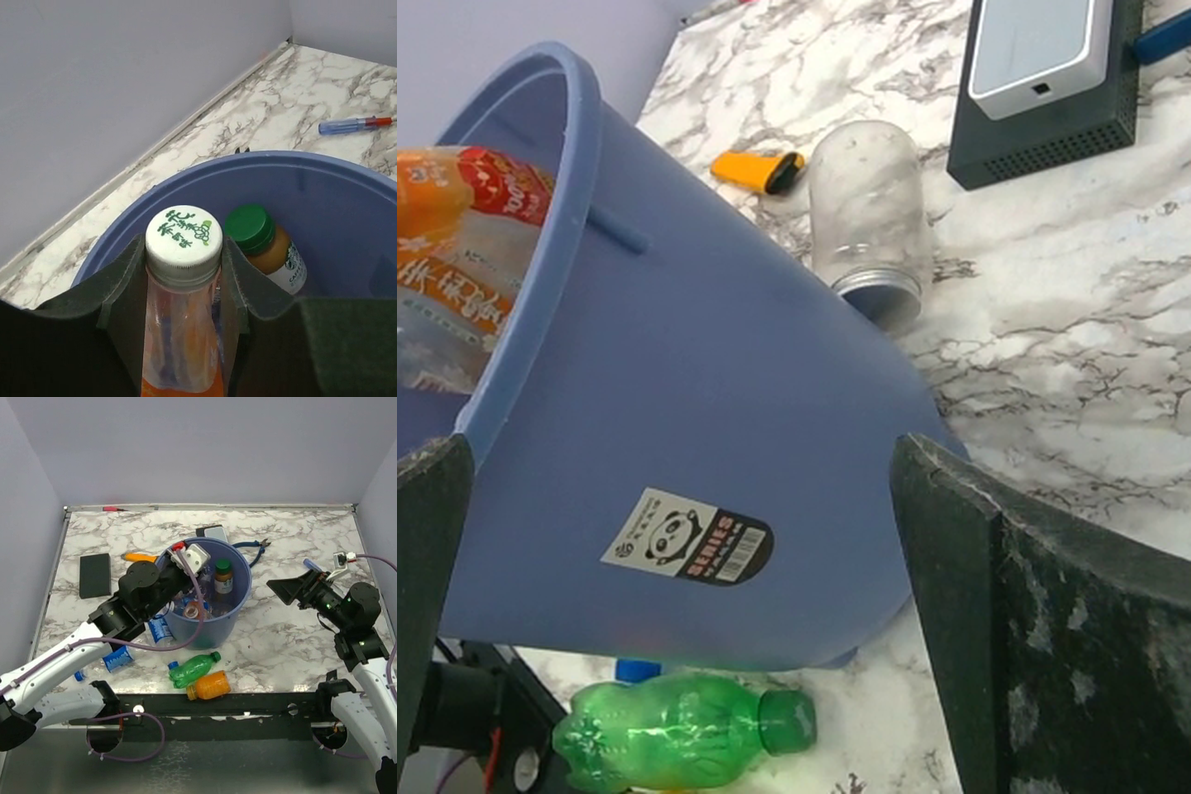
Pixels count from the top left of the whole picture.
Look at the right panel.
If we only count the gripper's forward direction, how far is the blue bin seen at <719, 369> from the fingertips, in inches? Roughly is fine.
3 in
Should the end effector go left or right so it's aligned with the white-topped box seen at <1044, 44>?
right
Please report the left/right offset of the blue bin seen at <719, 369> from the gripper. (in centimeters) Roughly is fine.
1 cm to the right
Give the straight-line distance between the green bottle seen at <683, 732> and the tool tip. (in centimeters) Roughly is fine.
30 cm
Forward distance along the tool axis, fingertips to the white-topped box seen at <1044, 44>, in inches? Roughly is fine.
12 in
